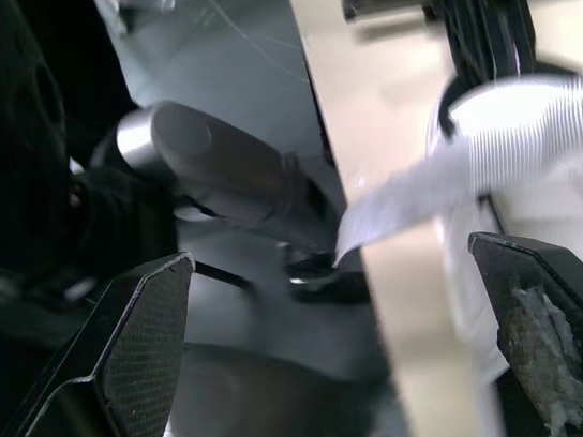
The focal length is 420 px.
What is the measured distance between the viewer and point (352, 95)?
244 millimetres

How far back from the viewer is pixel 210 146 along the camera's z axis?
0.40 m

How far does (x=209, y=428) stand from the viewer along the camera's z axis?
28.8 centimetres

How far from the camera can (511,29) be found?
0.16 m

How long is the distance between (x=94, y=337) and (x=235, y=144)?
0.36 metres

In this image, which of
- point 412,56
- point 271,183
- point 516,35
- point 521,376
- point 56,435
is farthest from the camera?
point 271,183

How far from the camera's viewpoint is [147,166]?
37.0 centimetres

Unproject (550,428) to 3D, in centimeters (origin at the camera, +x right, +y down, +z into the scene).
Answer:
(4.5, 3.7, 7.0)

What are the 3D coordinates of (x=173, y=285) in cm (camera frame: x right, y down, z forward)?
(-2.6, 1.5, 9.3)

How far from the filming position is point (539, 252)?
0.08 m

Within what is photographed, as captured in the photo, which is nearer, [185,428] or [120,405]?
[120,405]

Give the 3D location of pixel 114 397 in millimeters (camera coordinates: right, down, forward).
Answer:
(-27, 27, 62)

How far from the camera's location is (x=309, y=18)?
0.883 ft

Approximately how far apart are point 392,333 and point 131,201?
0.22 meters

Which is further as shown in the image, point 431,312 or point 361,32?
point 361,32

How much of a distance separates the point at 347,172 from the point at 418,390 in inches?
4.38

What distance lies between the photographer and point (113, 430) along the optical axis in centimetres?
6.2

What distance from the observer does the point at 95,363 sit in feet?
0.20

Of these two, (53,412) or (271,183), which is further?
(271,183)

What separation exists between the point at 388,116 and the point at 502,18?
0.08 meters

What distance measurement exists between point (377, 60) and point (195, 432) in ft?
0.89

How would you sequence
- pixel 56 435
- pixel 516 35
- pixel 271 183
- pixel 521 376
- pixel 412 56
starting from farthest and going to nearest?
pixel 271 183 → pixel 412 56 → pixel 516 35 → pixel 521 376 → pixel 56 435
